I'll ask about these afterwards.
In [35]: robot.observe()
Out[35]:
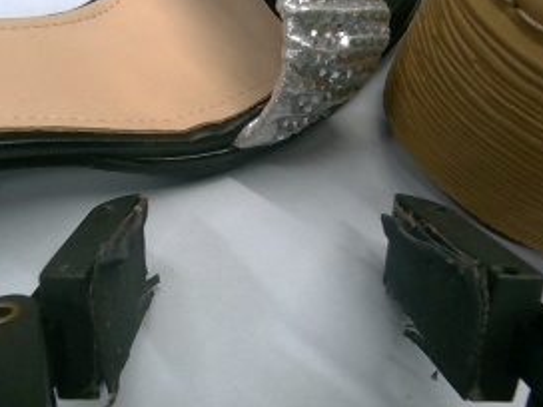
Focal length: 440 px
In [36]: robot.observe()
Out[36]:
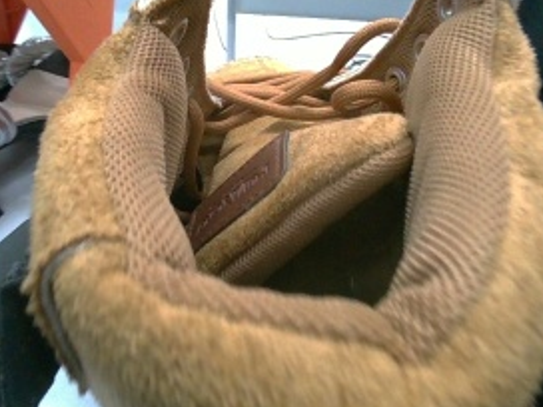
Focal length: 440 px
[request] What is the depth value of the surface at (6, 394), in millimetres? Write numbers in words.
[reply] Seventy millimetres
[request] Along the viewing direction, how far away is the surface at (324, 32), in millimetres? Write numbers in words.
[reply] Two thousand one hundred seven millimetres
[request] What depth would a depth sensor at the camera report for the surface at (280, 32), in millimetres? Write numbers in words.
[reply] Two thousand forty-three millimetres
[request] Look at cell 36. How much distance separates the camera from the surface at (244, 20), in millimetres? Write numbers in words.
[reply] One thousand nine hundred fifteen millimetres
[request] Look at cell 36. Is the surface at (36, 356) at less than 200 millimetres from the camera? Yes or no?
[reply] Yes
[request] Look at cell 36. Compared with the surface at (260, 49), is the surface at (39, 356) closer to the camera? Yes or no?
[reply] Yes
